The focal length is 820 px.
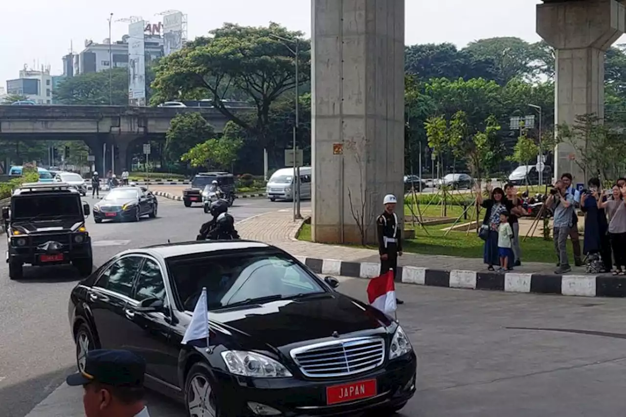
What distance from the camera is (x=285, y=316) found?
250 inches

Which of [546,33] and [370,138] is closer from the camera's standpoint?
[370,138]

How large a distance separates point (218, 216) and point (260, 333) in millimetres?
7113

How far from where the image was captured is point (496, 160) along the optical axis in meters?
26.8

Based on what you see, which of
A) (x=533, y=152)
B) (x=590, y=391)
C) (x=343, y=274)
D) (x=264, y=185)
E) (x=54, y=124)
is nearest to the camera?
(x=590, y=391)

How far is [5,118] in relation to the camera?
72.8m

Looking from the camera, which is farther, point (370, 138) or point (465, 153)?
point (465, 153)

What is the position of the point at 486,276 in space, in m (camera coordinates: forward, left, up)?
(14.45, -3.06, -1.20)

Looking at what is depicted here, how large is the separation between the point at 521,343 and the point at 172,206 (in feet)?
103

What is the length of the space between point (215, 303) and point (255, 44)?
1966 inches

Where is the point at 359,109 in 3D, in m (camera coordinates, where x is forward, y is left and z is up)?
(19.53, -1.10, 2.36)

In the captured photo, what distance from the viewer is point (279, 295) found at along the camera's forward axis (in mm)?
6941

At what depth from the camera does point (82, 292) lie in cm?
829

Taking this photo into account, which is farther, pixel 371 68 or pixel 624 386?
pixel 371 68

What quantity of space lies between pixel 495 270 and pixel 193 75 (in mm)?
42921

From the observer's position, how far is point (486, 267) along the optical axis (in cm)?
1543

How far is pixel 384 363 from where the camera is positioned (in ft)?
19.8

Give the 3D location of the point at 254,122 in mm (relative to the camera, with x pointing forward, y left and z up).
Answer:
(63969, 4562, 6700)

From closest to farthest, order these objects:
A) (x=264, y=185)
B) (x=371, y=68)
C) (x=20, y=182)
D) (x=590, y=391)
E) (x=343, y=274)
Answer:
(x=590, y=391) < (x=343, y=274) < (x=371, y=68) < (x=20, y=182) < (x=264, y=185)

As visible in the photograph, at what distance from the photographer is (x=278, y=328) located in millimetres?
6094

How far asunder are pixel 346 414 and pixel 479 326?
5111mm

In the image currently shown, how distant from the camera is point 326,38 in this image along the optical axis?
19734mm

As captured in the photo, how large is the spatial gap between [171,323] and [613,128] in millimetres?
23616
